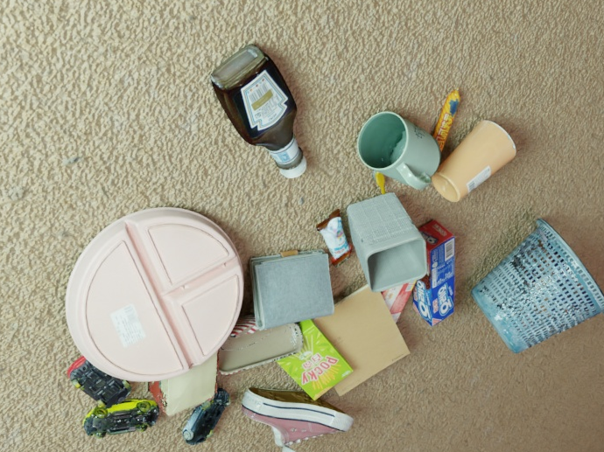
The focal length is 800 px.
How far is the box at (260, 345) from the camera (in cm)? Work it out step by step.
Endpoints: (218, 354), (301, 329)
Physical size ~ 12.9 cm
Size in the image = sqrt((301 - 218)**2 + (354 - 329)**2) = 87 px
Distance from the camera = focal length * physical size / size in the image = 800 * 12.9 / 87 = 118.6 cm
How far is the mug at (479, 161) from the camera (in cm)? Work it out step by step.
Endpoints: (441, 195), (505, 130)
Physical size ~ 14.2 cm
Size in the image = sqrt((505 - 441)**2 + (195 - 130)**2) = 91 px
Distance from the camera = focal length * physical size / size in the image = 800 * 14.2 / 91 = 124.8 cm
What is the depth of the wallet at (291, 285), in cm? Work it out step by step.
Endpoints: (252, 294), (331, 284)
Physical size ~ 11.5 cm
Size in the image = sqrt((331 - 252)**2 + (294 - 284)**2) = 80 px
Distance from the camera = focal length * physical size / size in the image = 800 * 11.5 / 80 = 115.0 cm
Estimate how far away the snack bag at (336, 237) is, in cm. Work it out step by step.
Endpoints: (327, 217), (345, 259)
Physical size ~ 6.7 cm
Size in the image = sqrt((345 - 327)**2 + (259 - 217)**2) = 46 px
Distance from the camera = focal length * physical size / size in the image = 800 * 6.7 / 46 = 116.5 cm
